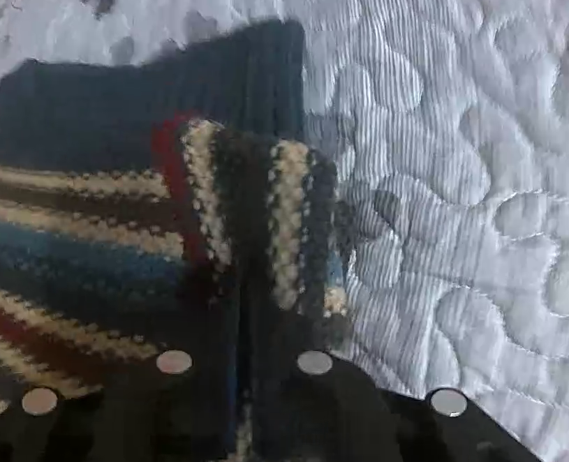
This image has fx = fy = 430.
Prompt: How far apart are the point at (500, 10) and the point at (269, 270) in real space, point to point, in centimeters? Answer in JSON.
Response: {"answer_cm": 11.6}

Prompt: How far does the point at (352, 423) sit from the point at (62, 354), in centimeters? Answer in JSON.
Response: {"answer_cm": 13.2}

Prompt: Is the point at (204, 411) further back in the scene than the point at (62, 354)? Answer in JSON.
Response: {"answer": false}

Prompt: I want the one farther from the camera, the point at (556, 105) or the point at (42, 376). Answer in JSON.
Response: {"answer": "point at (42, 376)"}

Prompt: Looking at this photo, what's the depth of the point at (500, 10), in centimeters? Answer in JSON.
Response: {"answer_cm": 11.9}

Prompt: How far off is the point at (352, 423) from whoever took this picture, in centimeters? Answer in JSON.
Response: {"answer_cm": 6.7}

